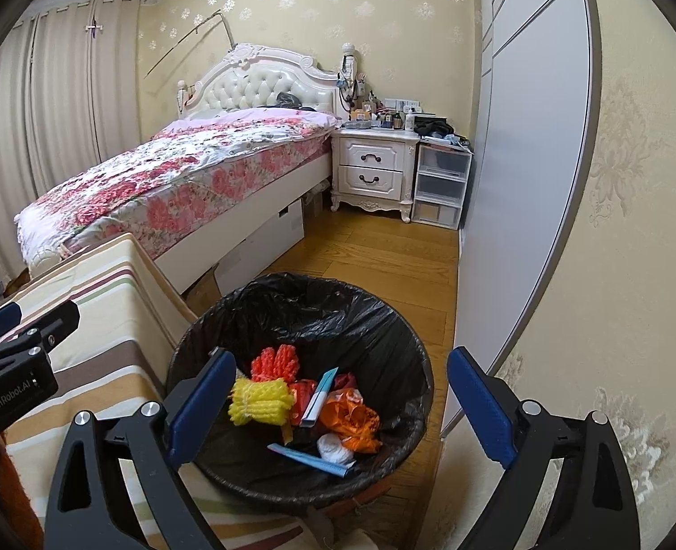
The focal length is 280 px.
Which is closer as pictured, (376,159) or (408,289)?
(408,289)

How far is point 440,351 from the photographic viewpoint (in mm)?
933

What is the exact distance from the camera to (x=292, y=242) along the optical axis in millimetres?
1495

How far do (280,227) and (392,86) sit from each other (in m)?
1.323

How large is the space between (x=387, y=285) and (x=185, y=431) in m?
1.214

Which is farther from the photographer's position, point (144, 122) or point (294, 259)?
point (144, 122)

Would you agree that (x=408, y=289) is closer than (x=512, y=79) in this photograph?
No

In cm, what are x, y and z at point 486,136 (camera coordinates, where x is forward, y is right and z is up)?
(94.8, 63.2, 59.2)

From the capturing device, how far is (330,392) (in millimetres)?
295

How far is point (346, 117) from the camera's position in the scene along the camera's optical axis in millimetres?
1765

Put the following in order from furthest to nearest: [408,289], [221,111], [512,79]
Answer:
[221,111] > [408,289] > [512,79]

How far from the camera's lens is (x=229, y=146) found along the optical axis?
0.910 m

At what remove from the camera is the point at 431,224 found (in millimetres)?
1711

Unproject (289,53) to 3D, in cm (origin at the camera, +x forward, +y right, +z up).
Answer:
(160.0, -38.5, 170.4)

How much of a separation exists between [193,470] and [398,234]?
62.02 inches

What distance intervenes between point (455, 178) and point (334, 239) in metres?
0.819

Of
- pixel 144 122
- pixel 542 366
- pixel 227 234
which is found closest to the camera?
pixel 542 366

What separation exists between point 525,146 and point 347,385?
56.6 centimetres

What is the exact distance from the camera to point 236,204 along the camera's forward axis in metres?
0.993

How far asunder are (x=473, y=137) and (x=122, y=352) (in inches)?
79.52

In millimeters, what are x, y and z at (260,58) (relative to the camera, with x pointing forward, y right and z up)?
(1679, -647, 1772)

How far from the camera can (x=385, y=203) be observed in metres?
1.700

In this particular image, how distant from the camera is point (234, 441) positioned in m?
0.233
